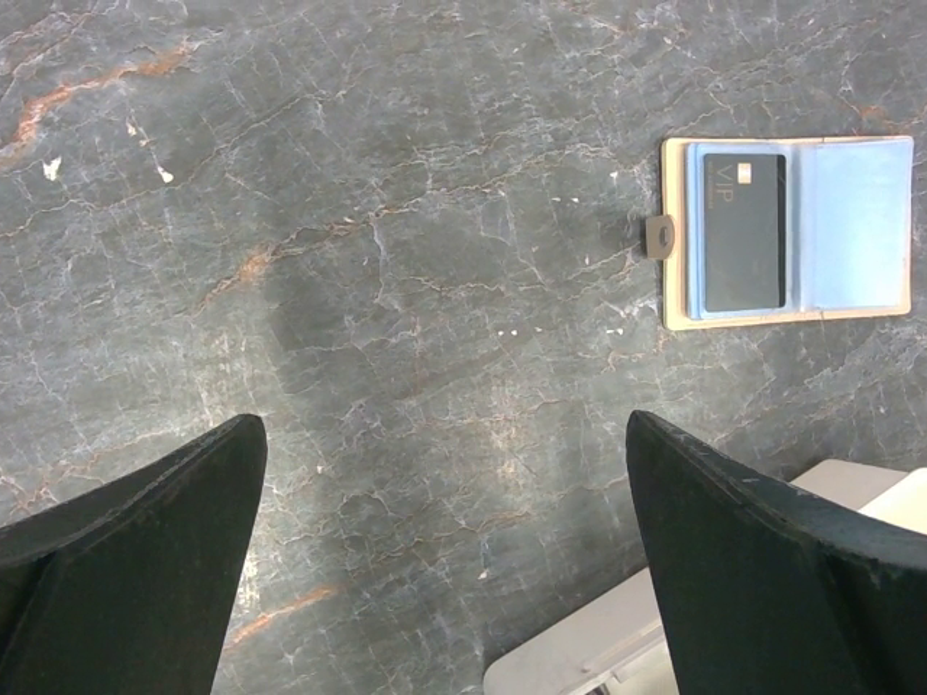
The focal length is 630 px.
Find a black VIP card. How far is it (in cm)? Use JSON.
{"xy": [742, 177], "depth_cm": 34.3}
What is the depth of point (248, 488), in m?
0.137
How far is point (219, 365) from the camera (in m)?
0.301
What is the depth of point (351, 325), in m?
0.313
